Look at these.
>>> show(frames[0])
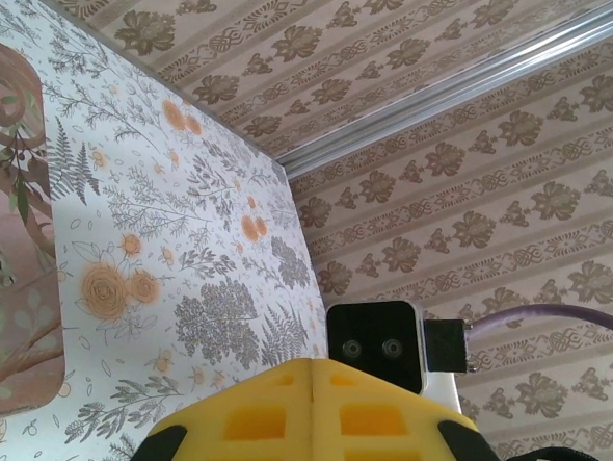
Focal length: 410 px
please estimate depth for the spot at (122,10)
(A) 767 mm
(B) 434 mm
(B)
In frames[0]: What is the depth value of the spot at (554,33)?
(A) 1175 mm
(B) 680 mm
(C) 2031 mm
(B)
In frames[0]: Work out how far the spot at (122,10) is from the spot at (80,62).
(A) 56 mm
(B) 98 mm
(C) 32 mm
(B)
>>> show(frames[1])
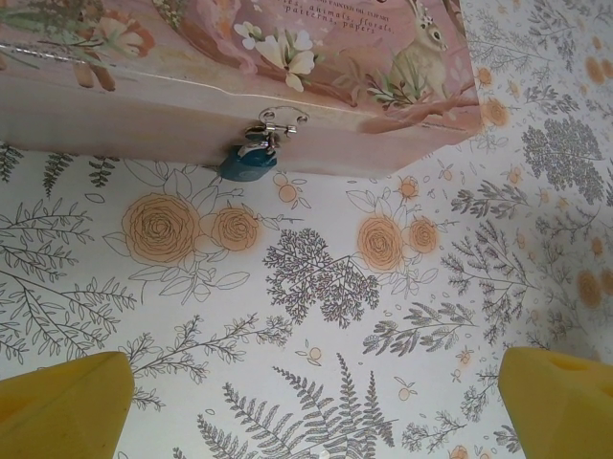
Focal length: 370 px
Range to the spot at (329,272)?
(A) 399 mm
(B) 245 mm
(B)
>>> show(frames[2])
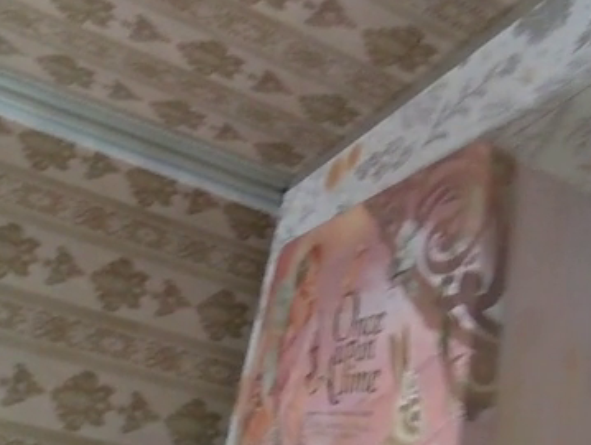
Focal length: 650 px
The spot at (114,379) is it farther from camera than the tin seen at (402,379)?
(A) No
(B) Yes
(B)
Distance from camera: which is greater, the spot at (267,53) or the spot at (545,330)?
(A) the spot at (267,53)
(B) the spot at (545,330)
(A)
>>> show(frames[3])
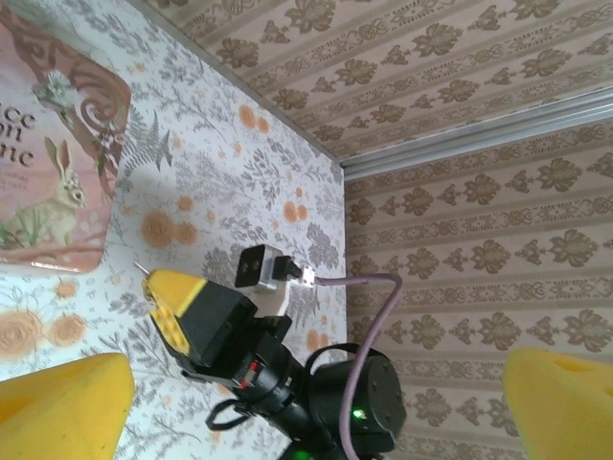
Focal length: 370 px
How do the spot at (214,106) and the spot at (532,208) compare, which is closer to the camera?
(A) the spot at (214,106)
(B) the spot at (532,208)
(A)
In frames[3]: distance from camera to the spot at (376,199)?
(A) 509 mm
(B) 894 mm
(B)
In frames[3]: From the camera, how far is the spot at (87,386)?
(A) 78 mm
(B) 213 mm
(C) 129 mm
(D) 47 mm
(A)
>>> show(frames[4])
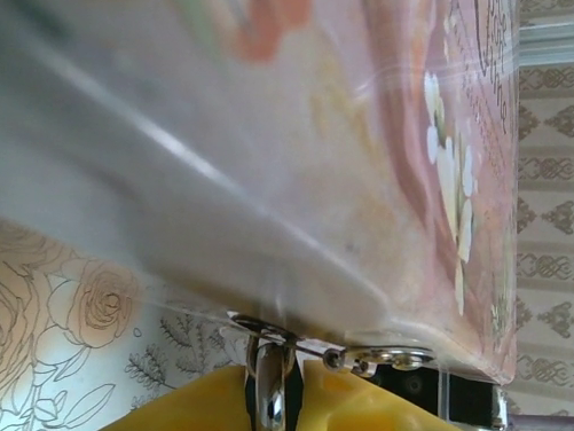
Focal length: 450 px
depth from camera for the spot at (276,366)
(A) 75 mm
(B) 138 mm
(A)
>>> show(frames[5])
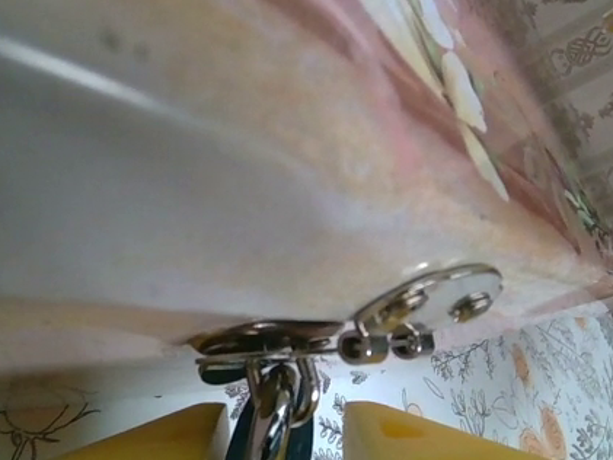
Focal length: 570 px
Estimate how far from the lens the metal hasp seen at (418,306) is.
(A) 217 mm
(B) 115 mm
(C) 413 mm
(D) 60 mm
(D)
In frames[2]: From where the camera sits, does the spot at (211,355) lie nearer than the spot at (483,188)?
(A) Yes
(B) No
(B)
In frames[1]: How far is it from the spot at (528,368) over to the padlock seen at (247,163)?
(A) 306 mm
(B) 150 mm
(B)
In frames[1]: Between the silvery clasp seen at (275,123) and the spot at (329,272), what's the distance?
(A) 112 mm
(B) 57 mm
(A)
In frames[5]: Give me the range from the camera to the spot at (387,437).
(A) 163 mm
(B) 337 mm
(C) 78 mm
(C)
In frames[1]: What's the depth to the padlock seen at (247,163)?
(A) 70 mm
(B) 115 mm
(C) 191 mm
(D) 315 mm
(C)
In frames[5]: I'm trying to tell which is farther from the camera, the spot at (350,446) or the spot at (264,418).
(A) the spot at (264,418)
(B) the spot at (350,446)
(B)
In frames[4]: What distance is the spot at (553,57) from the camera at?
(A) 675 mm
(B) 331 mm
(A)
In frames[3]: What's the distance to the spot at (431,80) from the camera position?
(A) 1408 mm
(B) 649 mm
(B)
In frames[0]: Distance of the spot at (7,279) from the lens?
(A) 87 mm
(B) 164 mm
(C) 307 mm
(B)
